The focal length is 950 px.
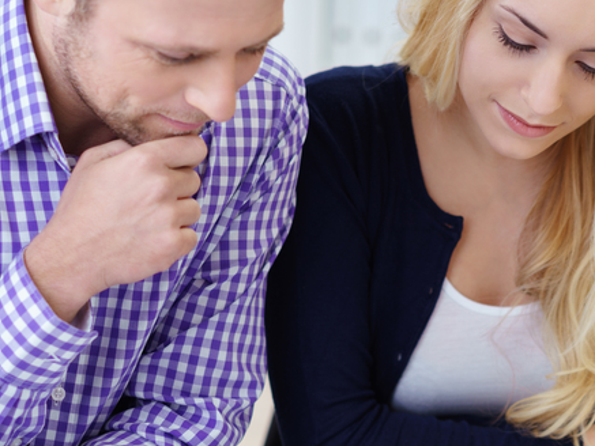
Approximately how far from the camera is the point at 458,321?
4.15 feet

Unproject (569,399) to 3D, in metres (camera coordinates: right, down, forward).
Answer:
(0.35, 0.23, 1.22)

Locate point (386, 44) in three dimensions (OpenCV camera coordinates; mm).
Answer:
(282, -568, 3035)

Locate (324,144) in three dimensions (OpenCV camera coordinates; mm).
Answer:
(35, -99, 1211)

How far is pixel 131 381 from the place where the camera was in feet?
3.50

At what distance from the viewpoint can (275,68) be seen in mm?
1162

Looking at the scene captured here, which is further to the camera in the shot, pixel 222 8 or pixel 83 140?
pixel 83 140

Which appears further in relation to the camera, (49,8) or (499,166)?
(499,166)

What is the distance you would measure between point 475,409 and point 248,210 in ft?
1.49

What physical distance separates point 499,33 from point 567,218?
0.30 metres

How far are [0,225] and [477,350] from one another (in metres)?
0.64

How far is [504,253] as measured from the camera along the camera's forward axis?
1313mm

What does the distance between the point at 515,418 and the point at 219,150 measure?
529mm

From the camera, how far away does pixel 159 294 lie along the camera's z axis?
3.45 ft

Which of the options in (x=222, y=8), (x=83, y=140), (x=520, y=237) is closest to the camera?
(x=222, y=8)

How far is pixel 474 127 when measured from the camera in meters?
1.31

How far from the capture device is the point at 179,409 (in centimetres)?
106

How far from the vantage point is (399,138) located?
1260 millimetres

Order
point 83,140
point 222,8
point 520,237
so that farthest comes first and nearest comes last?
point 520,237
point 83,140
point 222,8

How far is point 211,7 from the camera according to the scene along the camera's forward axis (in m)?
0.86

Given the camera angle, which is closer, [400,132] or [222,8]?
[222,8]

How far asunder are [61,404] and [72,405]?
0.01m

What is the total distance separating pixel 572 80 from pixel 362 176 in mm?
284
